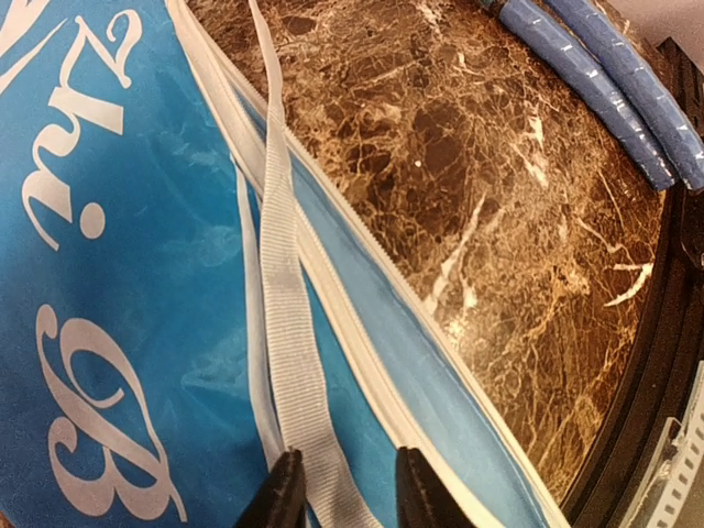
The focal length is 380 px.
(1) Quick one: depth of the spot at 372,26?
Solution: ~6.7 inches
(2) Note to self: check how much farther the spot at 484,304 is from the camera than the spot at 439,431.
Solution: ~0.8 inches
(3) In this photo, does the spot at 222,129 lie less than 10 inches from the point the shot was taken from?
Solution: Yes
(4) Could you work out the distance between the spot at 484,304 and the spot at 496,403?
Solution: ~1.6 inches
